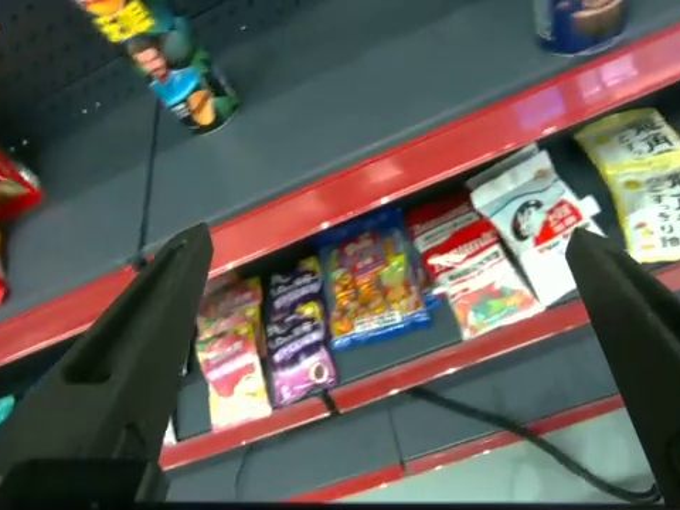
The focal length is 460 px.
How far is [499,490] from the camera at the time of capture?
3.230 feet

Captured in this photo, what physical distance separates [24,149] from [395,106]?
54.5 centimetres

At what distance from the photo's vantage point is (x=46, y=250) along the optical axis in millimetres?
509

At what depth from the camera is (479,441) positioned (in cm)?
99.9

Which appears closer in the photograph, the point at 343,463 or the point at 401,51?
the point at 401,51

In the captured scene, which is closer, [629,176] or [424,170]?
[424,170]

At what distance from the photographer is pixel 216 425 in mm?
789

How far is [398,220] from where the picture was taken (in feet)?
2.720

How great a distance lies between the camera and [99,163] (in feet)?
1.875

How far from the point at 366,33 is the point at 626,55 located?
252 mm

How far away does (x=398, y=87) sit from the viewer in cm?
41.5

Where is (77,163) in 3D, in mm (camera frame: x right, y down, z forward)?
(-324, -112, 597)

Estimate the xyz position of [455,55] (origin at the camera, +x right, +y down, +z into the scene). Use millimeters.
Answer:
(101, -172, 407)

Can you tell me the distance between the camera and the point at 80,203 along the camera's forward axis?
536 millimetres

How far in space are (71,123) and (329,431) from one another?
32.29 inches

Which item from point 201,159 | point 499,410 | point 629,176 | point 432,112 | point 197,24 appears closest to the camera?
point 432,112

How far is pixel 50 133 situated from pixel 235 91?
300 millimetres

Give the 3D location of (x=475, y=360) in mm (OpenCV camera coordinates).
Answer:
(208, 163, 710)

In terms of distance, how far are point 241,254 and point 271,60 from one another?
0.259 metres

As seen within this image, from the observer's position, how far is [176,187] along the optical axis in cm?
46.9

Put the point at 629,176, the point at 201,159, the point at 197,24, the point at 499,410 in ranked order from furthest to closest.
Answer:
the point at 499,410 → the point at 629,176 → the point at 197,24 → the point at 201,159

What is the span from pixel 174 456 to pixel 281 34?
691 mm

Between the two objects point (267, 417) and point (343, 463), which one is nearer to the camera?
point (267, 417)
